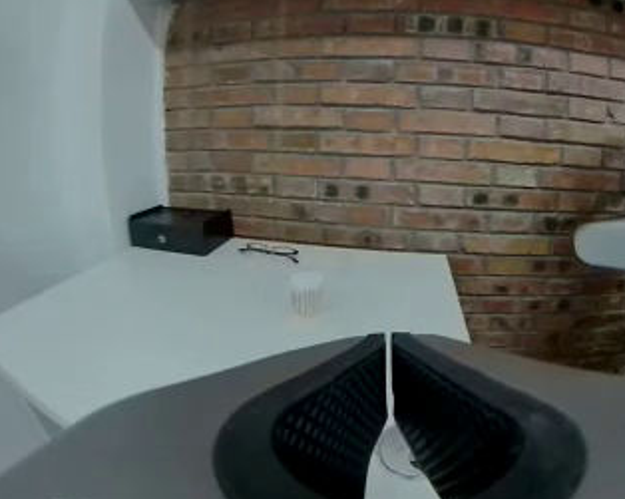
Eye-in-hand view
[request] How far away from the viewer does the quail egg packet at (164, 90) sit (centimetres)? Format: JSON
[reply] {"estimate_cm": null}
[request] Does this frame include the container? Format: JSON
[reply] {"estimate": true}
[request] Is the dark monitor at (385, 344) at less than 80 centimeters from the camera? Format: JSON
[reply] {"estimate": null}
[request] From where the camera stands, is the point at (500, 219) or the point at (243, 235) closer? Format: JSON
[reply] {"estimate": "point at (500, 219)"}
